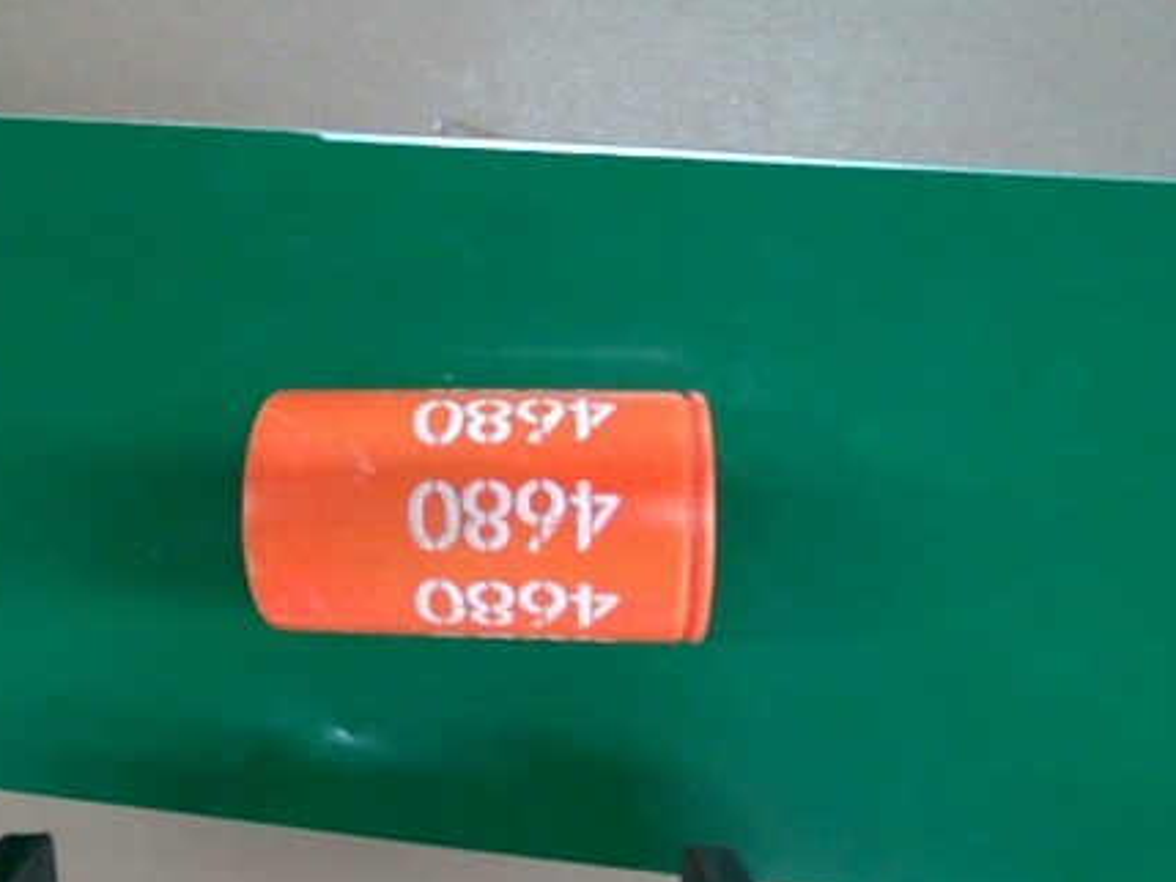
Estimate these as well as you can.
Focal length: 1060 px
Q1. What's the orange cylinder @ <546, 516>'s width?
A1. 40mm

